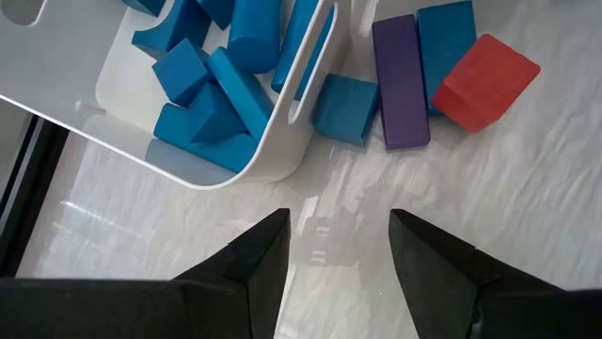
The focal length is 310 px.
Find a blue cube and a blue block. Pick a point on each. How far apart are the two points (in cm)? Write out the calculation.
Blue cube: pixel (182, 72), depth ≈ 18.5 cm
Blue block: pixel (348, 100), depth ≈ 16.4 cm
Difference in the image plane ≈ 10.0 cm
Depth difference = 18.5 - 16.4 = 2.1 cm
Total distance = sqrt(difference in the image plane^2 + depth difference^2) = sqrt(10.0^2 + 2.1^2) = 10.2 cm
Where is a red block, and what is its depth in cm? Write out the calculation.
Position in the image: (494, 73)
Edge pixels: (458, 62), (510, 106)
Span in pixels = sqrt((510 - 458)^2 + (106 - 62)^2) = 68 px
Actual span ≈ 3.0 cm
Depth = focal length * actual span / span in pixels = 310 * 3.0 / 68 = 13.7 cm
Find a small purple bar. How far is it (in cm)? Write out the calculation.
Position in the image: (393, 31)
Edge pixels: (392, 18), (408, 147)
Span in pixels = sqrt((408 - 392)^2 + (147 - 18)^2) = 130 px
Actual span ≈ 7.7 cm
Depth = focal length * actual span / span in pixels = 310 * 7.7 / 130 = 18.4 cm
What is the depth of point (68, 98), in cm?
21.7
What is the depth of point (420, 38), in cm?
17.3
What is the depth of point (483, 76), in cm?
13.6
